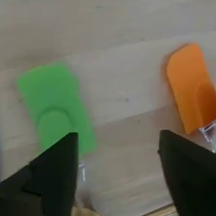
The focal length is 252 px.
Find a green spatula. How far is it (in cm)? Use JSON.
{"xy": [54, 106], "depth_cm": 14.5}
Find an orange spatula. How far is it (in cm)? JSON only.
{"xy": [192, 97], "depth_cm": 17.4}
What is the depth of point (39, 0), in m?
0.14
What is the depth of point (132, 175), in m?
0.17
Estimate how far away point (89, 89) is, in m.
0.15
